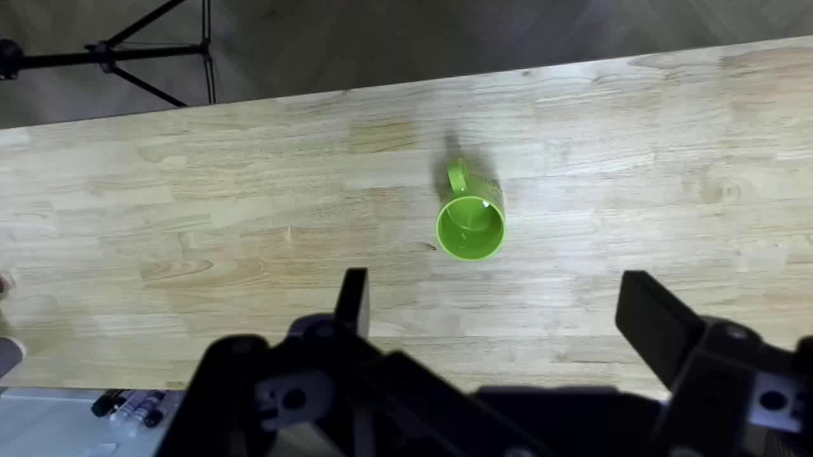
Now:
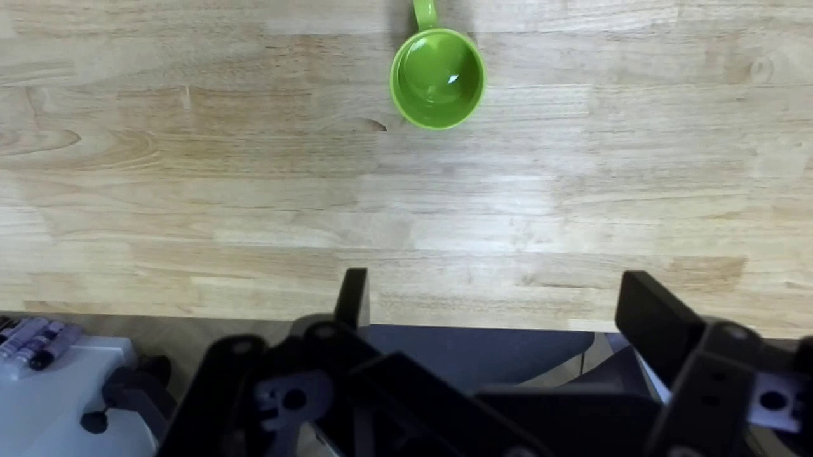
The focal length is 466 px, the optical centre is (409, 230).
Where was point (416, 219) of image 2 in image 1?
[464, 313]
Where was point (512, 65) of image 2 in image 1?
[528, 199]
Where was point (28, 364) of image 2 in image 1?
[143, 422]
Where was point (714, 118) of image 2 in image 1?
[699, 229]
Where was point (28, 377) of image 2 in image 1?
[143, 434]
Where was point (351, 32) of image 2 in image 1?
[406, 184]
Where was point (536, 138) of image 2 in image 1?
[554, 250]
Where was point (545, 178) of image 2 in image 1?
[565, 279]
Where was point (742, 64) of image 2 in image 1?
[714, 189]
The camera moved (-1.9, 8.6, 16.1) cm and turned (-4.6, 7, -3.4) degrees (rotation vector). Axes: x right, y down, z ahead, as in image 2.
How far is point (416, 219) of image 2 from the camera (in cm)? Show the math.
Same point in image 1: (464, 313)
Lens distortion: small
Without the rotation = (464, 313) rotated by (4.6, -7, 3.4) degrees = (403, 276)
Parallax in y = 276 - 219 = 57 px
Pixels from centre = 276 - 230 = 46 px
Depth = (focal length · move down - pixels from centre · move ahead) / parallax = (466 · 8.6 - 46 · 16.1) / 57 = (4007.6 - 740.6) / 57 = 3267 / 57 = 57.3 cm
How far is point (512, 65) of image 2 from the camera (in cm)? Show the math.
Same point in image 1: (528, 199)
Lens distortion: small
Without the rotation = (528, 199) rotated by (4.6, -7, 3.4) degrees = (472, 168)
Parallax in y = 168 - 65 = 103 px
Pixels from centre = 168 - 230 = -62 px
Depth = (focal length · move down - pixels from centre · move ahead) / parallax = (466 · 8.6 - (-62) · 16.1) / 103 = (4007.6 - (-998.2)) / 103 = 5005.8 / 103 = 48.6 cm
